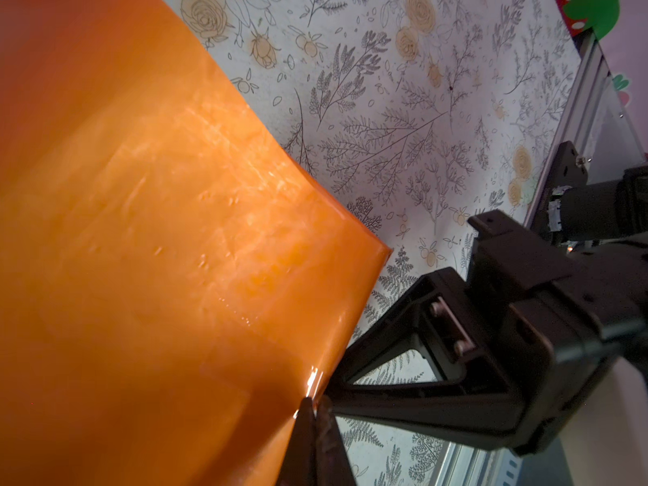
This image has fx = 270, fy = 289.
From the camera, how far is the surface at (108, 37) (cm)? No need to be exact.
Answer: Approx. 7 centimeters.
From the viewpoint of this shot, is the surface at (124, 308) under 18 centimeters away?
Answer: Yes.
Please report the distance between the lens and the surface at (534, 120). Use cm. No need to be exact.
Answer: Approx. 36 centimeters.
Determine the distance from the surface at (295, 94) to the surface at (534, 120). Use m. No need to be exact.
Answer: Approx. 0.34 meters.
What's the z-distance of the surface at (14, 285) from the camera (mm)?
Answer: Approx. 65 millimeters.
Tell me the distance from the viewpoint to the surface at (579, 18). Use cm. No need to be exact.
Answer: Approx. 45 centimeters.
